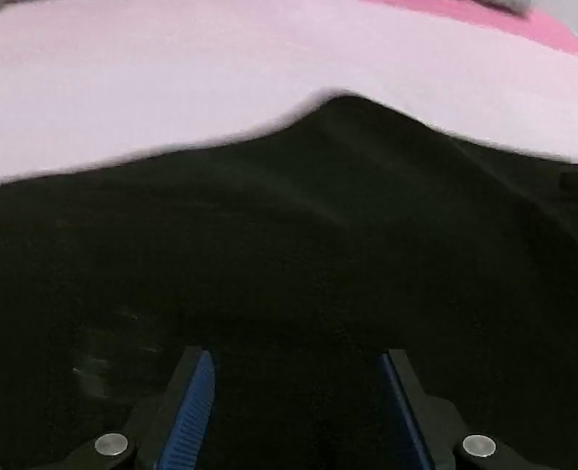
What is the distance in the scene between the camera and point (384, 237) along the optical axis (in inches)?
8.04

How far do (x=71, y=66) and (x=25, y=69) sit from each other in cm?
3.2

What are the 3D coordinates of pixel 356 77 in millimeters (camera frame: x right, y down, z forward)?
(49, -113, 307)

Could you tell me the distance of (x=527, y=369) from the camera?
0.184 metres

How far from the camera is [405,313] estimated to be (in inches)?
7.27

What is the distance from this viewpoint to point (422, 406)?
0.277 feet

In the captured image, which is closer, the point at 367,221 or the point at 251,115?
the point at 367,221

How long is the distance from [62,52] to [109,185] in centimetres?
14.6

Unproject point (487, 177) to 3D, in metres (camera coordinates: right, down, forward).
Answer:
(0.118, -0.034, 0.250)

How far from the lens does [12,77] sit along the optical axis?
9.17 inches

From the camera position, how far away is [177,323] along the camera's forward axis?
0.516 feet

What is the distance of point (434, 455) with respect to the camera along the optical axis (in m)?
0.071

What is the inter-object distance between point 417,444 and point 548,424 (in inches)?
5.60

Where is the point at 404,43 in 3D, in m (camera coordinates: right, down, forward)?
(0.102, -0.170, 0.365)

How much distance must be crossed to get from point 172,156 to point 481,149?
0.201 meters

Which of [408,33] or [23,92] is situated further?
[408,33]

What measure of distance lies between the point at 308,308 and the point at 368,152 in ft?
0.340

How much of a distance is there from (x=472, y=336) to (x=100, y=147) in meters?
0.204

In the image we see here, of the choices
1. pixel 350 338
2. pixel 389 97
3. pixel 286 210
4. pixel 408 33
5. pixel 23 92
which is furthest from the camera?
pixel 408 33

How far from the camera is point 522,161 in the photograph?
11.28 inches

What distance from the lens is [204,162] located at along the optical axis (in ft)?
0.672

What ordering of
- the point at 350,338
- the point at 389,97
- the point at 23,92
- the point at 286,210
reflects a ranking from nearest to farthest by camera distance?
the point at 350,338 < the point at 286,210 < the point at 23,92 < the point at 389,97

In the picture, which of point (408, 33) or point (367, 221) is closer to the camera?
point (367, 221)
